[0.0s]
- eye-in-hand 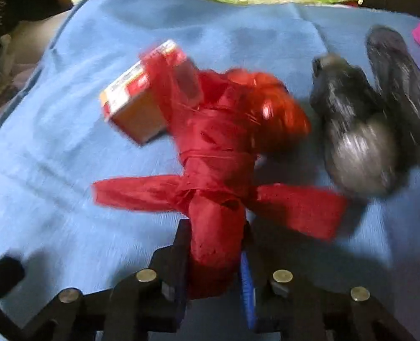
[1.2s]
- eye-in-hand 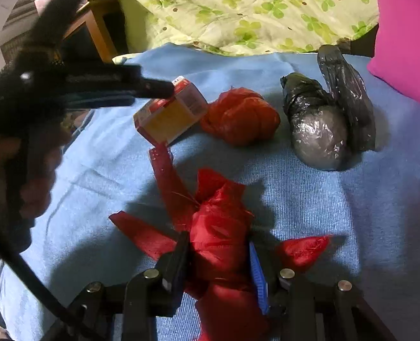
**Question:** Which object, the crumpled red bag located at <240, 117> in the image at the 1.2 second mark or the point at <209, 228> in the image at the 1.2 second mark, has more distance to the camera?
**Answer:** The crumpled red bag located at <240, 117> in the image at the 1.2 second mark

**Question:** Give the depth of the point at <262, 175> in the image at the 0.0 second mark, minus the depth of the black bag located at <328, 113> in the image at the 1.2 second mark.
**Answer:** 4.8 cm

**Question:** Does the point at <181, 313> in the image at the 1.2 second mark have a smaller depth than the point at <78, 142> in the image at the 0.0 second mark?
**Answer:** Yep

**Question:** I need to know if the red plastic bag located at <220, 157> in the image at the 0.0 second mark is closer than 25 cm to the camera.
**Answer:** Yep

